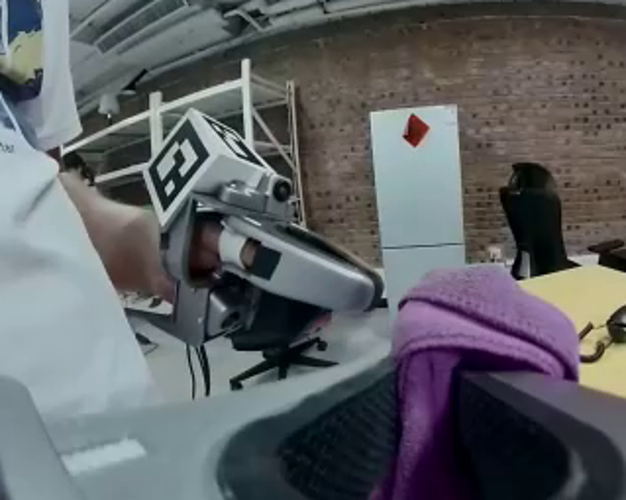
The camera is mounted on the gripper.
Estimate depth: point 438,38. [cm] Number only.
176.0
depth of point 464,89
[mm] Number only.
1775
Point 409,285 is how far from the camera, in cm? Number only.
171.7
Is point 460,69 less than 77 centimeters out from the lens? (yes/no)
no
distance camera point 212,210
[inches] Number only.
7.5
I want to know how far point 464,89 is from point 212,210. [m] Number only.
2.248
